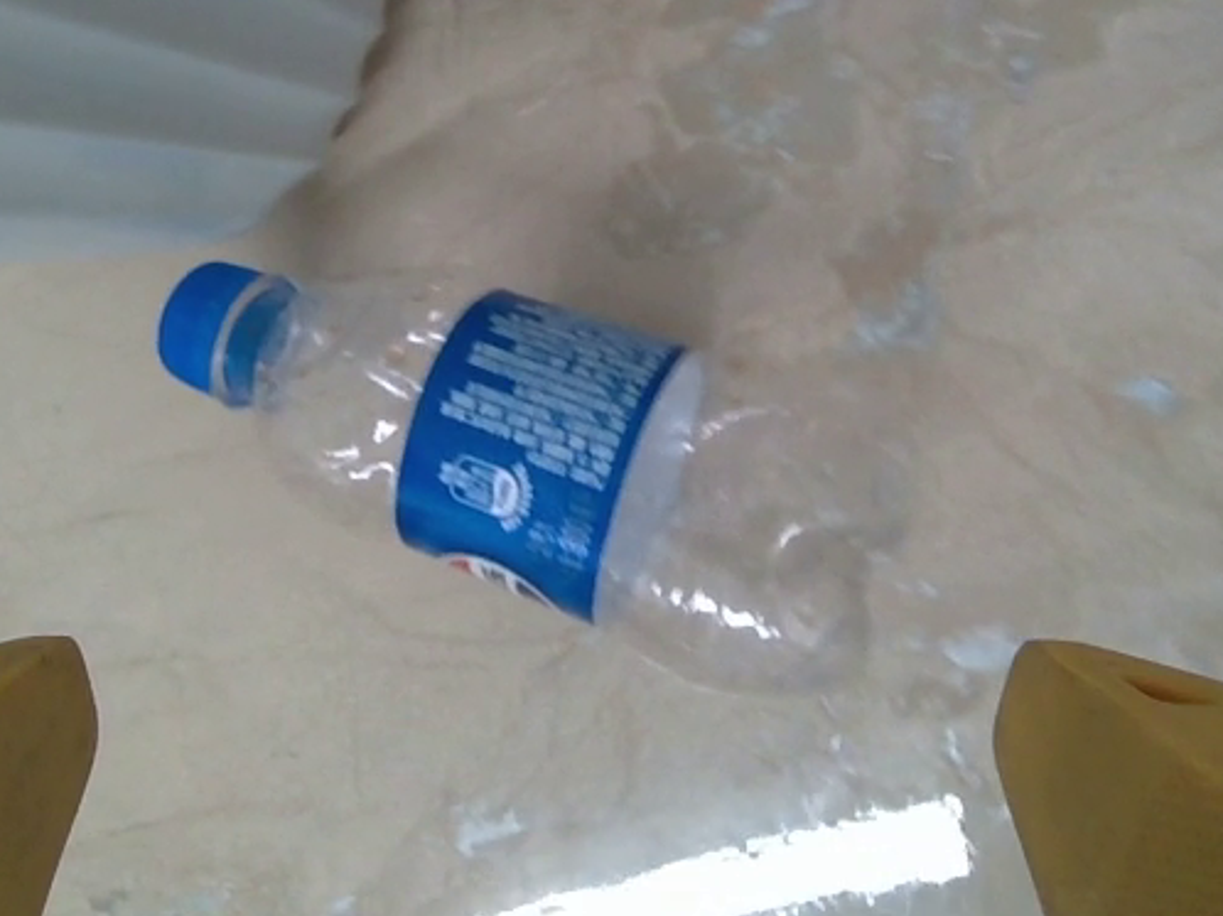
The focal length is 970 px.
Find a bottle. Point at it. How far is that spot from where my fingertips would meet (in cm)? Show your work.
Where the fingertips would meet: at (544, 684), depth ≈ 9.4 cm
Bottle: at (551, 450), depth ≈ 16.8 cm
Ahead = object depth - fingertip depth = 16.8 - 9.4 = 7.4 cm
Right of the fingertips ≈ 0.2 cm
Down from the fingertips ≈ -1.4 cm
Total distance = sqrt(ahead^2 + right^2 + down^2) = sqrt(7.4^2 + 0.2^2 + (-1.4)^2) = 7.5 cm
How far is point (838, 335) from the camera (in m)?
0.203
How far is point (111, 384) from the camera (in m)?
0.280
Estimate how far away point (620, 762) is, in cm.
22.8
